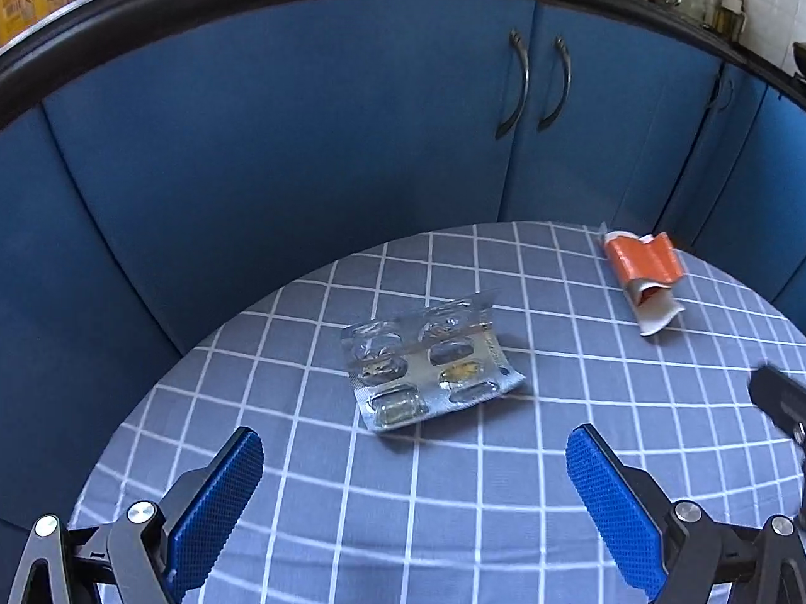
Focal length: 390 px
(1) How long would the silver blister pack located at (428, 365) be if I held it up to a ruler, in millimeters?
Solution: Around 71 millimeters, longest side.
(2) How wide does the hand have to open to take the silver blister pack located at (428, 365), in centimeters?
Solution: Maybe 4.9 centimeters.
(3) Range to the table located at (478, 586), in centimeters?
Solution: The table located at (478, 586) sits about 12.3 centimeters away.
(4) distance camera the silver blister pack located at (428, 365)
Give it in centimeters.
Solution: I'd estimate 17.1 centimeters.
